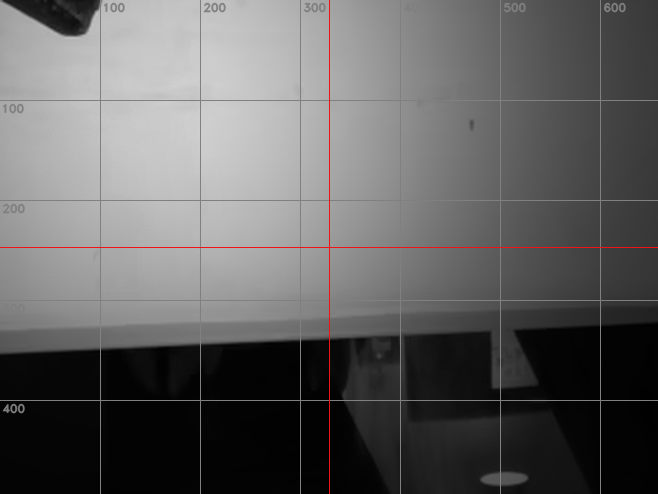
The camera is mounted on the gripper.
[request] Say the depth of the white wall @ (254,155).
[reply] about 25.4 inches
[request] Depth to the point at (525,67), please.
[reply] about 26.7 inches
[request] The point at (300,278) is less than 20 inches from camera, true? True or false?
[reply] false
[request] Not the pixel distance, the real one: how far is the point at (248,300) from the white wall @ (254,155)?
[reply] about 5.5 inches
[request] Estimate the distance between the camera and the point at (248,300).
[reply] about 24.7 inches
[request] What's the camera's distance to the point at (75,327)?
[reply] about 24.3 inches
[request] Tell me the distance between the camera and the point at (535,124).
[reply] about 26.3 inches
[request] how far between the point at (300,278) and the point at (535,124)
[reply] about 11.5 inches
